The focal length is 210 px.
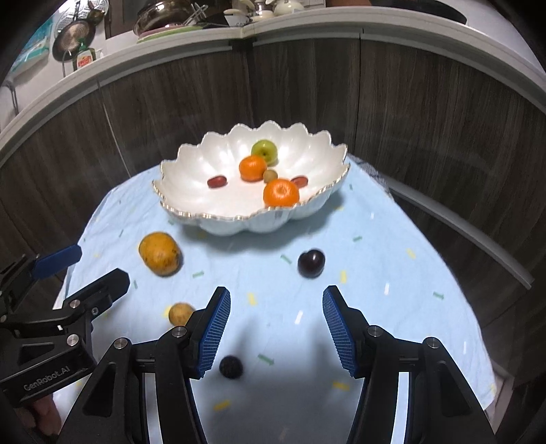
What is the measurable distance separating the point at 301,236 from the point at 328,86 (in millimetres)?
381

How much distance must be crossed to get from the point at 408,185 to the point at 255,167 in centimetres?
33.6

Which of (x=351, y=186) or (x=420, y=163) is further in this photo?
(x=420, y=163)

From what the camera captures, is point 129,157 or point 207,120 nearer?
point 129,157

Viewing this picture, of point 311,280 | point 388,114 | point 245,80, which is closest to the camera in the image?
point 311,280

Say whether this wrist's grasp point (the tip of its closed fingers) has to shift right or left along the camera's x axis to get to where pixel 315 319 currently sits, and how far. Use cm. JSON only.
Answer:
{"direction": "right", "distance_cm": 3.5}

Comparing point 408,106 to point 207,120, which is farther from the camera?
point 207,120

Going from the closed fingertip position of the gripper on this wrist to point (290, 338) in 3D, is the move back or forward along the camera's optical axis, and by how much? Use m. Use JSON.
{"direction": "forward", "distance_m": 0.039}

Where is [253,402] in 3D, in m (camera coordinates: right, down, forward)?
(-0.018, 0.135, 0.128)

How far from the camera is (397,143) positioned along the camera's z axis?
0.355m

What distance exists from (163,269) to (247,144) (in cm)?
28.3

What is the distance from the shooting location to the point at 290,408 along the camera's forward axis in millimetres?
123

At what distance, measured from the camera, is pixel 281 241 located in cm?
25.0

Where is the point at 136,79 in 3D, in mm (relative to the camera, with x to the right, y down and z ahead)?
(-343, -380, 320)

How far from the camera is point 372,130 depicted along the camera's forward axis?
1.259ft

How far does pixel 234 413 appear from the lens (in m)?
0.121

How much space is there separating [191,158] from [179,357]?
0.353 metres

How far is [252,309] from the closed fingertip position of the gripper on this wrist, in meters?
0.076

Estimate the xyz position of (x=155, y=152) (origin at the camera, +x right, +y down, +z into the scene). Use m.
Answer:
(-0.331, -0.226, 0.477)

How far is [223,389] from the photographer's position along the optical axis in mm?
137

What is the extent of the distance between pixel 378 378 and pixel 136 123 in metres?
0.614

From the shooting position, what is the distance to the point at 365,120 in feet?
1.248

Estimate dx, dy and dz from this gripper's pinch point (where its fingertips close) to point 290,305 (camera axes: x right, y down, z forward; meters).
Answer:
(0.013, 0.031, 0.063)

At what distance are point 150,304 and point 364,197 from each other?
1.051ft

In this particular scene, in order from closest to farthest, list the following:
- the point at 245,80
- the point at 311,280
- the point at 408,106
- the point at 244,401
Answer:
the point at 244,401
the point at 311,280
the point at 408,106
the point at 245,80

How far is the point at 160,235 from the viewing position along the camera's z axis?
228 millimetres

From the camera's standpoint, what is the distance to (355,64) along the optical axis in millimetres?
304
